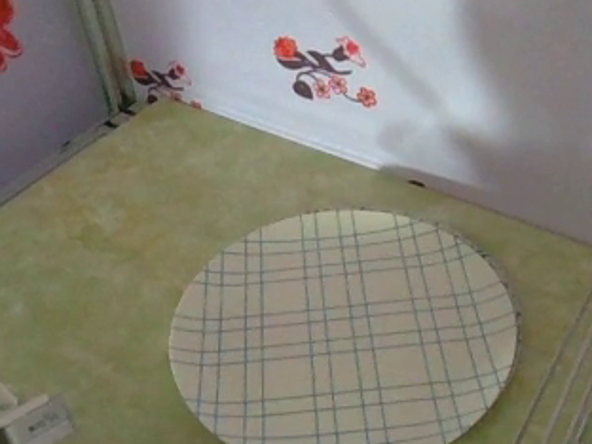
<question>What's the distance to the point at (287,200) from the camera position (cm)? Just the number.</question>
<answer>69.7</answer>
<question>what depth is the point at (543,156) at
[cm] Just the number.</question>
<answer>59.4</answer>
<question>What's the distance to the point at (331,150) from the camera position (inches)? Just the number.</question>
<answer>29.4</answer>
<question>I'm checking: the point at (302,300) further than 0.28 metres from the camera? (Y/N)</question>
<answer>Y</answer>
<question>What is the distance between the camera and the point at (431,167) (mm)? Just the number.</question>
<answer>675</answer>
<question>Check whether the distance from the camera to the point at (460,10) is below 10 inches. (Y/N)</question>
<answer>N</answer>
